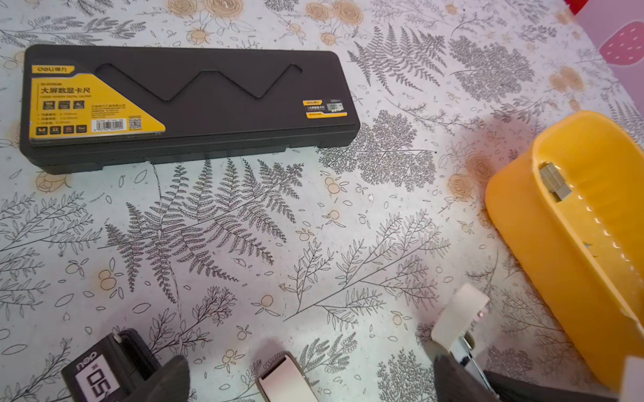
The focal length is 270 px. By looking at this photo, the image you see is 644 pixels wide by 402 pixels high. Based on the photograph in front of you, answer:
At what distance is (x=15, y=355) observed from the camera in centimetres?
14.9

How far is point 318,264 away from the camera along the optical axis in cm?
21.8

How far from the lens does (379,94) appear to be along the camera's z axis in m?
0.31

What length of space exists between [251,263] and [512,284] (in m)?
0.25

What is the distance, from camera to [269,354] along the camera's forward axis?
0.607 feet

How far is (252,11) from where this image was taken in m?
0.30

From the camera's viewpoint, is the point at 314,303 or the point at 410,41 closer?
the point at 314,303

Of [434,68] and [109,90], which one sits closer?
[109,90]

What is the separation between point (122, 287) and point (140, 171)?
0.273ft

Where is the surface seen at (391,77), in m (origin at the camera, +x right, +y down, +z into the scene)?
(0.081, -0.134, 0.324)

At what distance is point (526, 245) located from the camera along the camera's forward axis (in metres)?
0.25

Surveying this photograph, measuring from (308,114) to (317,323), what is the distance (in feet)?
0.53

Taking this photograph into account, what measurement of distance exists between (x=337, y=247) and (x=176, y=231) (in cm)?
12.7

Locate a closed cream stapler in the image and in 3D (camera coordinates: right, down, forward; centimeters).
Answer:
[294,393], at (-1.7, 10.7, 15.4)

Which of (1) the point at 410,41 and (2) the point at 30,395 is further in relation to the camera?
(1) the point at 410,41

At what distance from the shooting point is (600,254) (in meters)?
0.30

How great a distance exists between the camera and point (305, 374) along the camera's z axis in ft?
0.61

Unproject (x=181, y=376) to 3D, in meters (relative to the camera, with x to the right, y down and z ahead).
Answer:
(-0.046, 0.054, 0.084)
